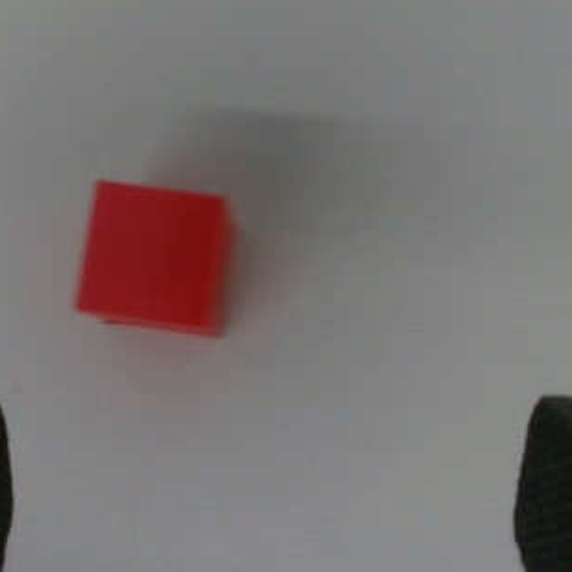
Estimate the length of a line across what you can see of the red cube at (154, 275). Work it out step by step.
Real size ≈ 4.7 cm
Edge pixels: (147, 326), (167, 188)
Apparent size = √((167 − 147)² + (326 − 188)²) = 139 px
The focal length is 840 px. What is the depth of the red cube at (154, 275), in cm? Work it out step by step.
Distance = focal length × real size ÷ apparent size = 840 × 4.7 ÷ 139 = 28.4 cm
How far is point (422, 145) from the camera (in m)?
0.352
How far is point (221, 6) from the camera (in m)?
0.368
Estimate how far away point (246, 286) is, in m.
0.348
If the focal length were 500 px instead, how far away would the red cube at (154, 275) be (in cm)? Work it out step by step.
Distance = focal length × real size ÷ apparent size = 500 × 4.7 ÷ 139 = 16.9 cm
